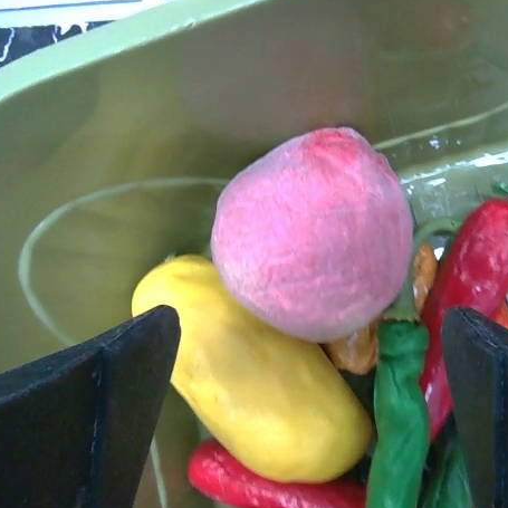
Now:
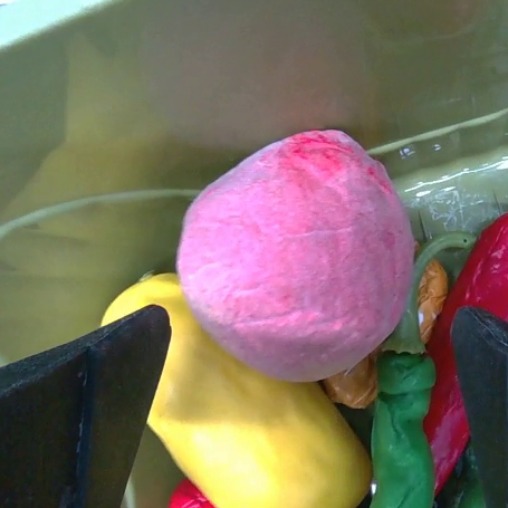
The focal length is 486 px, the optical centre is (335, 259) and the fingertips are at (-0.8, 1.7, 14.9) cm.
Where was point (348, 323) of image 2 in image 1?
[362, 286]
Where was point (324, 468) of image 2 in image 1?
[333, 421]
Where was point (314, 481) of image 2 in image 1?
[325, 433]
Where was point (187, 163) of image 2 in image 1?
[208, 154]
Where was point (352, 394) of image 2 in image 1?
[354, 361]
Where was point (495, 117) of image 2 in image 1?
[477, 119]
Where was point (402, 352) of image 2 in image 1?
[401, 319]
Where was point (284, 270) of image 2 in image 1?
[311, 241]
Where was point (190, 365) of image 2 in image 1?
[216, 332]
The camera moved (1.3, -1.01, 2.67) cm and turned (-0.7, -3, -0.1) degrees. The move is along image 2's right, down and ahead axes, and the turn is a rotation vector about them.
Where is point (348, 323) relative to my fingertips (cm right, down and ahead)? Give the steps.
Match in image 1: (362, 286)
Lens distortion: small
With the camera's turn undone = (362, 286) rotated by (0.7, 3, 0.1) degrees = (388, 280)
Disparity in y = 280 - 323 = -43 px
Pixels from centre = 280 - 259 = 21 px
Depth = (focal length * move down - pixels from centre * move ahead) / disparity = (486 * (-1.01) - 21 * 2.67) / (-43) = (-490.86 - 56.07) / (-43) = -546.93 / (-43) = 12.7 cm
Right of the camera = (x - centre x) * depth / focal length = (348 - 335) * 12.7 / 486 = 0.3 cm
Down from the camera = (y - centre y) * depth / focal length = (323 - 259) * 12.7 / 486 = 1.7 cm
From the fingertips = (right, down, depth) - fingertips = (0.3, 1.7, 12.7) - (-0.8, 1.7, 14.9) = (1.1, 0.0, -2.2) cm
Between the fingers? maybe
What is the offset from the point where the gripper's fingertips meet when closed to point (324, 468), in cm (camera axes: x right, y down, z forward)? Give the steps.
Match in image 1: (333, 421)
Lens distortion: small
With the camera's turn undone = (333, 421) rotated by (0.7, 3, 0.1) degrees = (358, 415)
Disparity in y = 415 - 468 = -53 px
Pixels from centre = 415 - 259 = 156 px
Depth = (focal length * move down - pixels from centre * move ahead) / disparity = (486 * (-1.01) - 156 * 2.67) / (-53) = (-490.86 - 416.52) / (-53) = -907.38 / (-53) = 17.1 cm
Right of the camera = (x - centre x) * depth / focal length = (324 - 335) * 17.1 / 486 = -0.4 cm
Down from the camera = (y - centre y) * depth / focal length = (468 - 259) * 17.1 / 486 = 7.4 cm
From the fingertips = (right, down, depth) - fingertips = (-0.4, 7.4, 17.1) - (-0.8, 1.7, 14.9) = (0.4, 5.7, 2.2) cm
Between the fingers? no
